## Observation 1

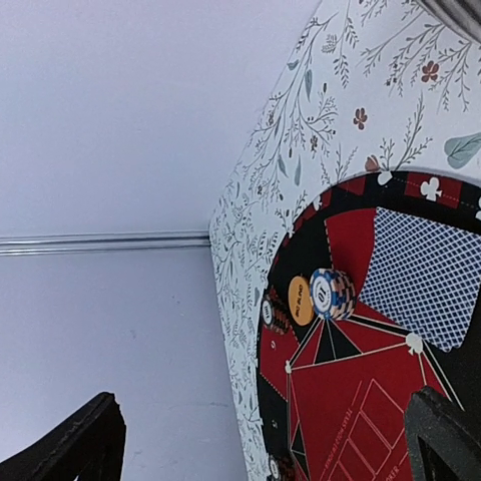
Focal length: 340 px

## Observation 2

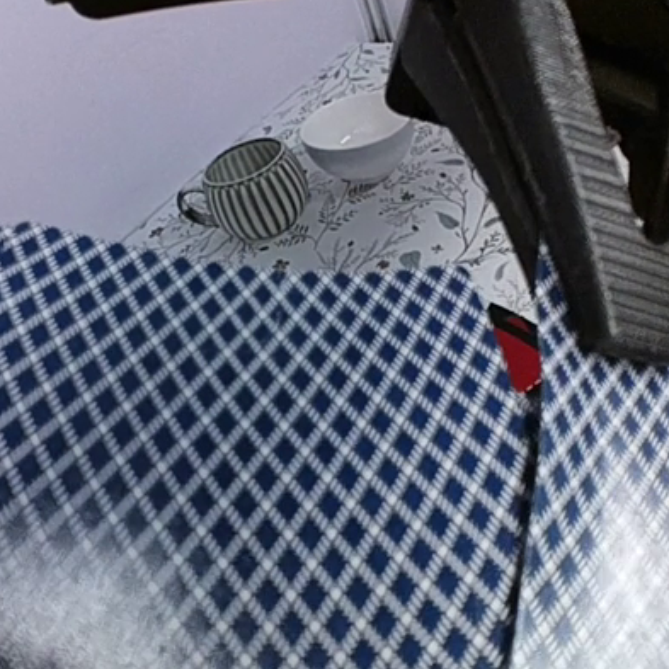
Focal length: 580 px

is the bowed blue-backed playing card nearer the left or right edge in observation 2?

left

